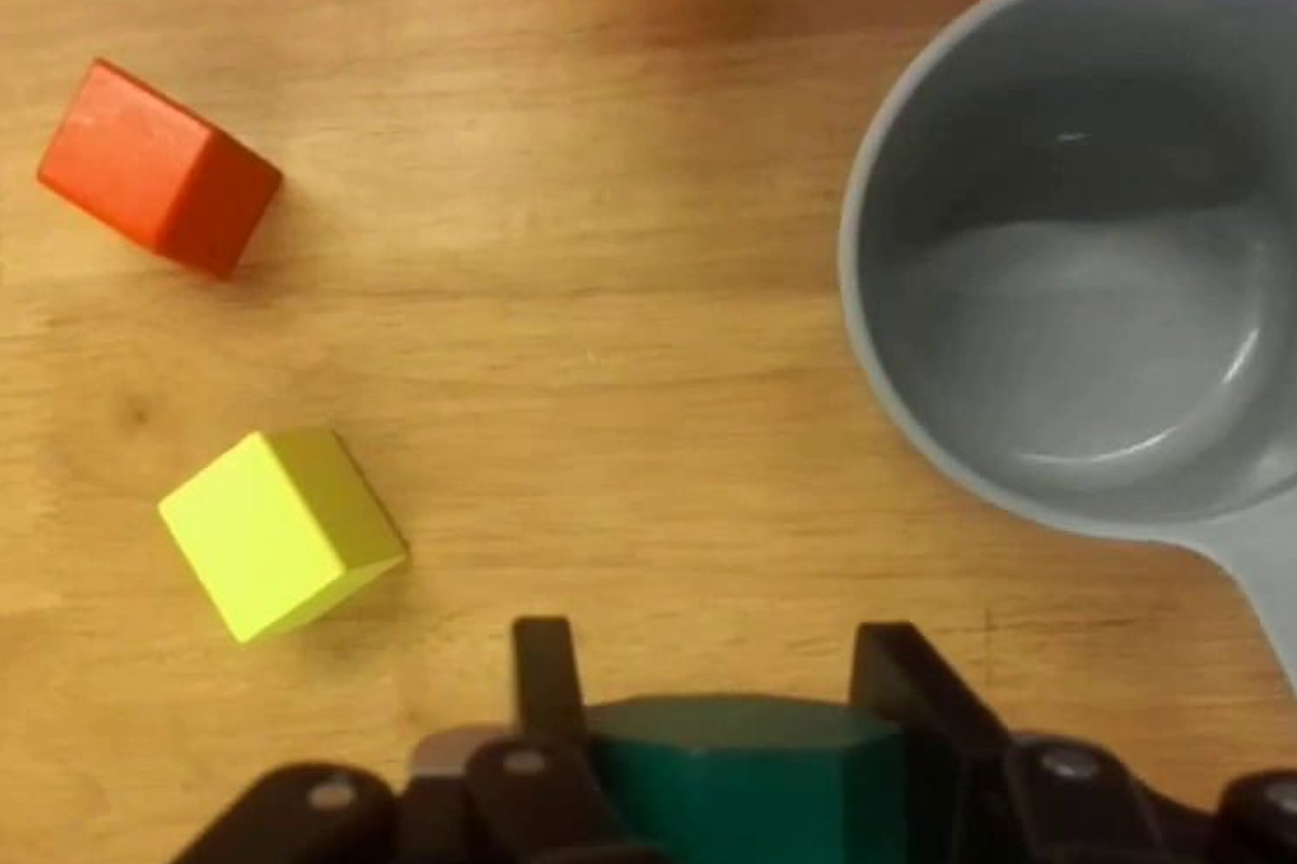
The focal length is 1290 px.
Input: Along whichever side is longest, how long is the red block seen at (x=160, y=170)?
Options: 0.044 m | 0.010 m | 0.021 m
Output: 0.044 m
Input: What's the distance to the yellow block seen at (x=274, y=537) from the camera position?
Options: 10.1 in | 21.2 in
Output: 10.1 in
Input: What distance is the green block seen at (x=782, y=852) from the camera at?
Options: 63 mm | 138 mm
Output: 138 mm
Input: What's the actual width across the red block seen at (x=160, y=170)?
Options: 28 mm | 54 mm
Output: 28 mm
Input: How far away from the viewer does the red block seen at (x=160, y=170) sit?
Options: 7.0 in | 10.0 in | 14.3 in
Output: 10.0 in
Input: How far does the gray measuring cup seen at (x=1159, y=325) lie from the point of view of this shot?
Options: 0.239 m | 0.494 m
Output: 0.239 m
